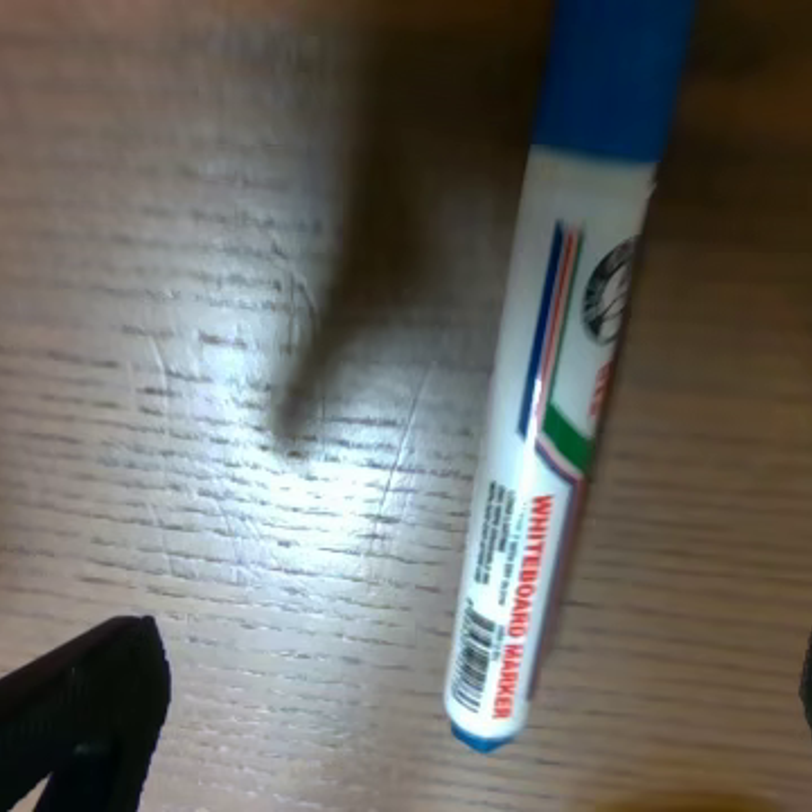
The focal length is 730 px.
Follow the gripper's pointing line: does it get within 5 centimeters of the marker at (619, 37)? Return a boolean. false
